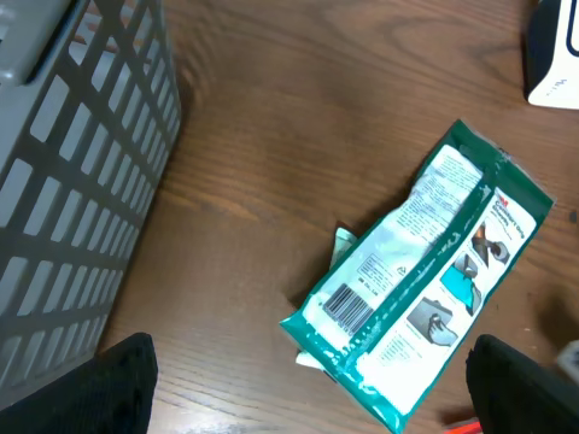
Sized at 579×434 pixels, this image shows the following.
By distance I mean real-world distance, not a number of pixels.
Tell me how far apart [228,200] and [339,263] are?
5.06 inches

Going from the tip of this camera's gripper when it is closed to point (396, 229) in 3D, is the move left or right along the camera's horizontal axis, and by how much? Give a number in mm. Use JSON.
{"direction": "right", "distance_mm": 97}

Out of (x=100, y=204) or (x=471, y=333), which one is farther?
(x=471, y=333)

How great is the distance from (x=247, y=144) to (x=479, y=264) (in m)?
0.258

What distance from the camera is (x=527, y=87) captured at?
0.436 m

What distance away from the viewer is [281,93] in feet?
1.389

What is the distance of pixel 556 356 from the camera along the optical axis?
38.3 cm

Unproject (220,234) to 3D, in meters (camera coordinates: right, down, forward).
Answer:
(-0.068, 0.017, 0.390)

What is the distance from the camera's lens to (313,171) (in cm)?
40.8

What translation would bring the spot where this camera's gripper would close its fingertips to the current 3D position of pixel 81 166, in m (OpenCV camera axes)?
(-0.106, -0.058, 0.102)

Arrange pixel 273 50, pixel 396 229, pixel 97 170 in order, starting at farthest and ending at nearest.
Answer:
pixel 273 50, pixel 396 229, pixel 97 170

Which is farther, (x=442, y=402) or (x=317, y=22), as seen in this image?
(x=317, y=22)

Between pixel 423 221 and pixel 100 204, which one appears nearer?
pixel 100 204

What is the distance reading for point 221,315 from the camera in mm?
376

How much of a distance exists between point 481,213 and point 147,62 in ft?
1.046

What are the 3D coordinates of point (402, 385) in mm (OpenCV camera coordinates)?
(98, 146, 334)

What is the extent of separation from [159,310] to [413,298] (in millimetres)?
235

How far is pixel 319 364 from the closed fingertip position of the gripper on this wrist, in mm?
293

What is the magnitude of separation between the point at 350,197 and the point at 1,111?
1.024 feet

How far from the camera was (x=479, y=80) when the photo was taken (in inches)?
17.34

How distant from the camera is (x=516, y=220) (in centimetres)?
38.7

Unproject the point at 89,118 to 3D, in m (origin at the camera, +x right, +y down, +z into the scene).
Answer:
(-0.094, -0.047, 0.190)

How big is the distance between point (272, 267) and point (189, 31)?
10.69 inches

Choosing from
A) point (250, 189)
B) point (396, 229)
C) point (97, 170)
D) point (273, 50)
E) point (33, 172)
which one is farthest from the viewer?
point (273, 50)

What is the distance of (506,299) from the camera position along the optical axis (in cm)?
39.2

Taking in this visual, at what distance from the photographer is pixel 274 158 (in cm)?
40.9

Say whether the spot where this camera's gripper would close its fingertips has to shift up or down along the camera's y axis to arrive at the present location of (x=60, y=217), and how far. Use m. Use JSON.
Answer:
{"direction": "up", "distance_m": 0.034}
